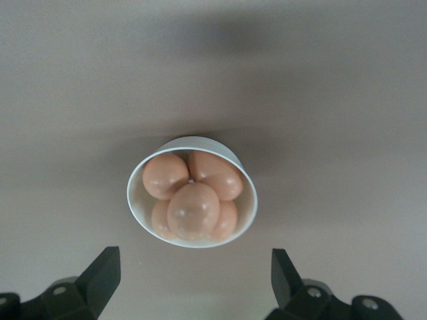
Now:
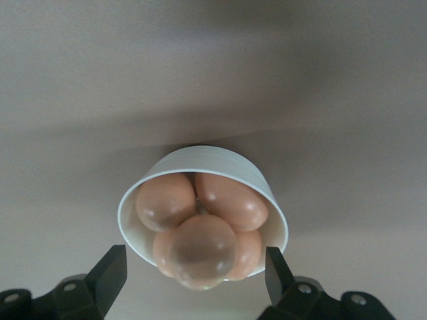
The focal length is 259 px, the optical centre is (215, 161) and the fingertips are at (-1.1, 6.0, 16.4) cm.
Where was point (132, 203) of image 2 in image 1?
[137, 180]
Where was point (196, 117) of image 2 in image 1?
[191, 114]
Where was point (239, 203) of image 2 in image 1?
[222, 176]
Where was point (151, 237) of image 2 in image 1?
[149, 210]
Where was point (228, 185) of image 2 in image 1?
[214, 163]
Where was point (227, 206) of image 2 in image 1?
[213, 177]
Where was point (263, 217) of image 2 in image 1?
[239, 190]
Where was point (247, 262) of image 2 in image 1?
[225, 228]
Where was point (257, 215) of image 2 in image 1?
[234, 187]
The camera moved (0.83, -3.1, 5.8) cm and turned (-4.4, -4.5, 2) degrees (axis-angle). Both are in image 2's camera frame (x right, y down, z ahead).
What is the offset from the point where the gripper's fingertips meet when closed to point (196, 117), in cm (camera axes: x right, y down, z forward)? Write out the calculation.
Match in image 1: (191, 114)
Lens distortion: small
Without the rotation = (191, 114) rotated by (4.4, 4.5, -2) degrees = (209, 94)
Parallax in y = 94 - 117 = -23 px
Pixels from centre = 94 - 161 = -67 px
Depth = (focal length · move down - pixels from centre · move ahead) / parallax = (259 · (-3.1) - (-67) · 5.8) / (-23) = (-802.9 - (-388.6)) / (-23) = -414.3 / (-23) = 18.0 cm
Right of the camera = (x - centre x) · depth / focal length = (196 - 215) · 18.0 / 259 = -1.3 cm
Down from the camera = (y - centre y) · depth / focal length = (117 - 161) · 18.0 / 259 = -3.1 cm
From the fingertips = (right, down, depth) - fingertips = (-1.3, -3.1, 18.0) - (-1.1, 6.0, 16.4) = (-0.2, -9.1, 1.6) cm
Between the fingers? no
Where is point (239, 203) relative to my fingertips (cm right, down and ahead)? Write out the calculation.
Match in image 1: (222, 176)
Lens distortion: small
Without the rotation = (222, 176) rotated by (4.4, 4.5, -2) degrees = (243, 156)
Parallax in y = 156 - 203 = -47 px
Pixels from centre = 156 - 161 = -5 px
Depth = (focal length · move down - pixels from centre · move ahead) / parallax = (259 · (-3.1) - (-5) · 5.8) / (-47) = (-802.9 - (-29)) / (-47) = -773.9 / (-47) = 16.5 cm
Right of the camera = (x - centre x) · depth / focal length = (239 - 215) · 16.5 / 259 = 1.5 cm
Down from the camera = (y - centre y) · depth / focal length = (203 - 161) · 16.5 / 259 = 2.7 cm
From the fingertips = (right, down, depth) - fingertips = (1.5, 2.7, 16.5) - (-1.1, 6.0, 16.4) = (2.6, -3.3, 0.1) cm
Between the fingers? no
